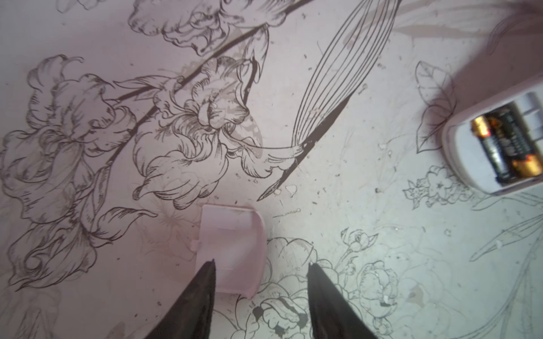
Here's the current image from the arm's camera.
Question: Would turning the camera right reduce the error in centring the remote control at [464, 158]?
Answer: Yes.

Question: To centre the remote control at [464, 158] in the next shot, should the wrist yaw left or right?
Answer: Right.

